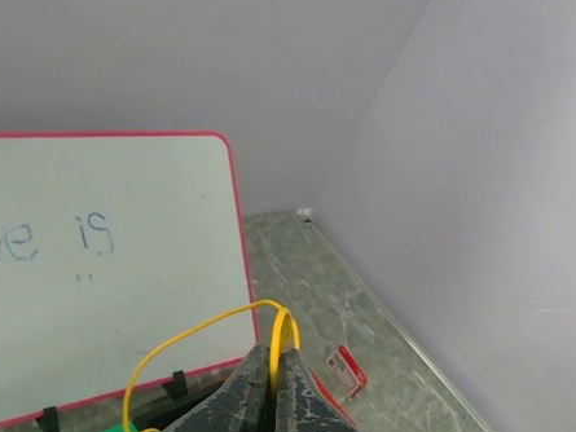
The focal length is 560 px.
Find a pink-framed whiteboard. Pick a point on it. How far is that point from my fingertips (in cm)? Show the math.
Where the fingertips would meet: pixel (277, 354), depth ~ 14.9 cm
Pink-framed whiteboard: pixel (40, 248), depth ~ 59.3 cm
Ahead = object depth - fingertip depth = 59.3 - 14.9 = 44.4 cm
Right of the fingertips ~ -27.0 cm
Down from the fingertips ~ -5.9 cm
Straight-line distance = sqrt(ahead**2 + right**2 + down**2) = sqrt(44.4**2 + (-27.0)**2 + (-5.9)**2) = 52.3 cm
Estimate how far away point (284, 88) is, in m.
0.834
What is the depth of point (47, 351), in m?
0.596
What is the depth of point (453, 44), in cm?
86.2
